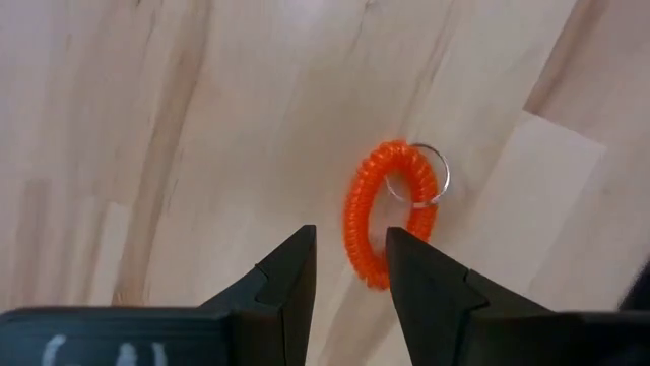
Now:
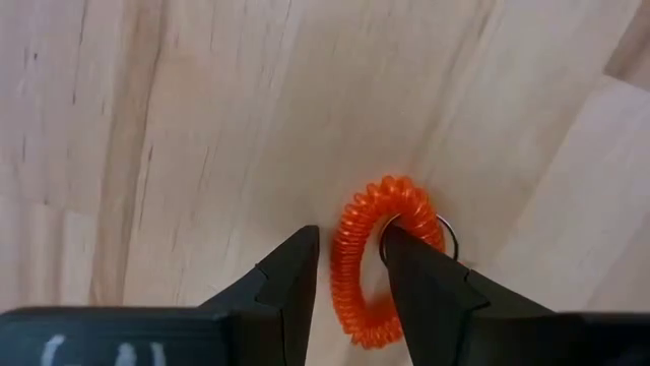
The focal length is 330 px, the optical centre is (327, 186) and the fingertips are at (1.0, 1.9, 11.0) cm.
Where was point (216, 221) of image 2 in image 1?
[232, 210]
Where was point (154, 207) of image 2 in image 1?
[181, 200]
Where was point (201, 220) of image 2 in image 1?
[220, 209]
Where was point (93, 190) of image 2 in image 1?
[132, 186]
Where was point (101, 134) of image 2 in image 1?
[144, 141]
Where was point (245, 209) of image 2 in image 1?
[257, 201]
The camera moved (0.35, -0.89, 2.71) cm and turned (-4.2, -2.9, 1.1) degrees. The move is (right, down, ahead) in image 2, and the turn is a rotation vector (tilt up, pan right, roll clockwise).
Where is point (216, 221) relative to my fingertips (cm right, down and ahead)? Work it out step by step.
Same point in image 1: (232, 210)
Lens distortion: small
Without the rotation = (232, 210) rotated by (4.2, 2.9, -1.1) degrees = (250, 187)
Disparity in x = 250 - 216 = 34 px
Pixels from centre = 250 - 327 = -77 px
Depth = (focal length * move right - pixels from centre * move ahead) / disparity = (330 * 0.35 - (-77) * 2.71) / 34 = (115.5 - (-208.67)) / 34 = 324.17 / 34 = 9.5 cm
Right of the camera = (x - centre x) * depth / focal length = (216 - 327) * 9.5 / 330 = -3.2 cm
Down from the camera = (y - centre y) * depth / focal length = (221 - 186) * 9.5 / 330 = 1.0 cm
From the fingertips = (right, down, depth) - fingertips = (-3.2, 1.0, 9.5) - (1.0, 1.9, 11.0) = (-4.2, -0.9, -1.5) cm
Between the fingers? maybe
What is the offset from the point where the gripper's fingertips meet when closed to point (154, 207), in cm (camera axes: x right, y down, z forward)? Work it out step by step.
Same point in image 1: (181, 200)
Lens distortion: small
Without the rotation = (181, 200) rotated by (4.2, 2.9, -1.1) degrees = (201, 178)
Disparity in x = 201 - 154 = 47 px
Pixels from centre = 201 - 327 = -126 px
Depth = (focal length * move right - pixels from centre * move ahead) / disparity = (330 * 0.35 - (-126) * 2.71) / 47 = (115.5 - (-341.46)) / 47 = 456.96 / 47 = 9.7 cm
Right of the camera = (x - centre x) * depth / focal length = (154 - 327) * 9.7 / 330 = -5.1 cm
Down from the camera = (y - centre y) * depth / focal length = (207 - 186) * 9.7 / 330 = 0.6 cm
From the fingertips = (right, down, depth) - fingertips = (-5.1, 0.6, 9.7) - (1.0, 1.9, 11.0) = (-6.1, -1.3, -1.3) cm
Between the fingers? no
